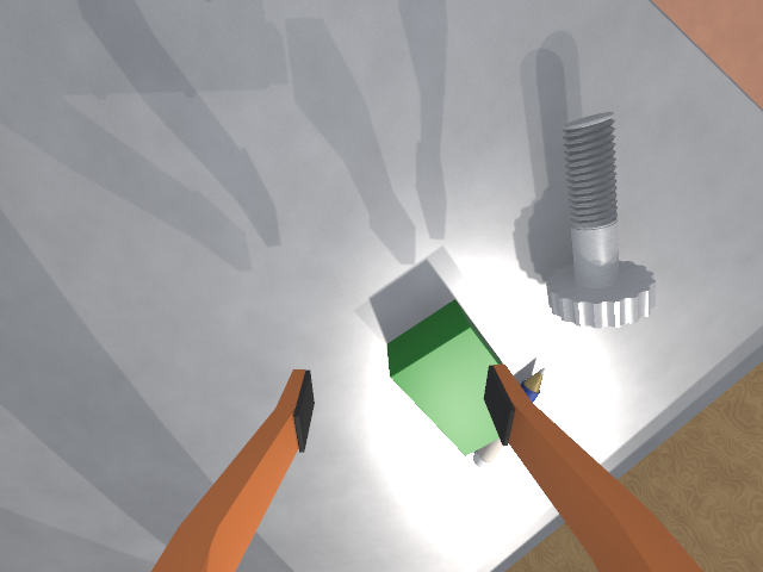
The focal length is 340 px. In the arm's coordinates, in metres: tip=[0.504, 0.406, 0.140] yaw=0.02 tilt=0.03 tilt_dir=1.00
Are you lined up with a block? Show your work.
Block: at (447, 374)
Spot straight below the gripper: (391, 320)
Offset right in the image ≈ 0.029 m
Offset up in the image ≈ -0.017 m
Image right, in the arm's axes = (cos(yaw), sin(yaw)) = (cos(0.02), sin(0.02)) = (1.000, 0.020)
Image up, in the arm's axes = (-sin(yaw), cos(yaw)) = (-0.020, 1.000)
Move = offset right × image right + offset up × image up = 0.029 × (1.000, 0.020) + (-0.017) × (-0.020, 1.000) = (0.029, -0.016) m
New position = tip + move = (0.504, 0.406) + (0.029, -0.016) = (0.533, 0.390) m
Distance to move = √(0.029² + (-0.016)²) = 0.033 m
Lined up (within 0.02 m)? 0.033 ≥ 0.02, so no
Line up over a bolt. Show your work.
Bolt: at (596, 237)
Spot straight below the gripper: (391, 320)
Offset right in the image ≈ 0.094 m
Offset up in the image ≈ 0.060 m
Image right, in the arm's axes = (cos(yaw), sin(yaw)) = (cos(0.02), sin(0.02)) = (1.000, 0.020)
Image up, in the arm's axes = (-sin(yaw), cos(yaw)) = (-0.020, 1.000)
Move = offset right × image right + offset up × image up = 0.094 × (1.000, 0.020) + 0.060 × (-0.020, 1.000) = (0.093, 0.062) m
New position = tip + move = (0.504, 0.406) + (0.093, 0.062) = (0.597, 0.468) m
Distance to move = √(0.093² + 0.062²) = 0.112 m
Lined up before the move (within 0.02 m)? 0.112 ≥ 0.02, so no
